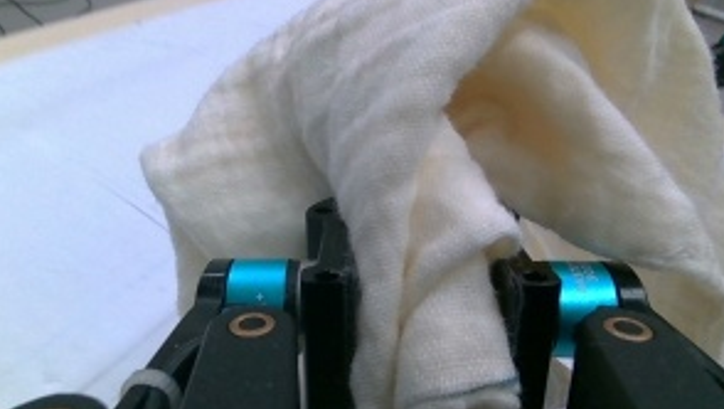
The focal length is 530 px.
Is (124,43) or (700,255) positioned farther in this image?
(124,43)

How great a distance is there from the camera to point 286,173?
11.1 centimetres

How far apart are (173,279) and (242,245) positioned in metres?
0.13

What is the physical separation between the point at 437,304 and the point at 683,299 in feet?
0.17

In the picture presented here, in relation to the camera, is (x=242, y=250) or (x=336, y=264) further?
(x=242, y=250)

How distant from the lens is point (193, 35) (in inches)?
15.94

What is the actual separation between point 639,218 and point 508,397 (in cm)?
3.9

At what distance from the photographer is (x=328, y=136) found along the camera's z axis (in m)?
0.10

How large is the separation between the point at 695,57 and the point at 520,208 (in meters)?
0.04

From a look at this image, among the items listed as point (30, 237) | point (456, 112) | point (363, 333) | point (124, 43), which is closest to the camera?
point (363, 333)

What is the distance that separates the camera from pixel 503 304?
83 millimetres

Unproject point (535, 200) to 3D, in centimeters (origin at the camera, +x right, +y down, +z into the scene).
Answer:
(3.2, -0.1, 9.9)

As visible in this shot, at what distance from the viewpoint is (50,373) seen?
0.603 feet

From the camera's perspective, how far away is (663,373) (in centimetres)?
6.3

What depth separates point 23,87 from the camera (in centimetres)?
31.8

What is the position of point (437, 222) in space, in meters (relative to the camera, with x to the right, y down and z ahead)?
(0.011, 0.003, 0.081)

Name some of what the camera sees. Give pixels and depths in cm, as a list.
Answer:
- cream cloth [520, 144]: 9.8 cm

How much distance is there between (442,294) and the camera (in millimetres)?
80
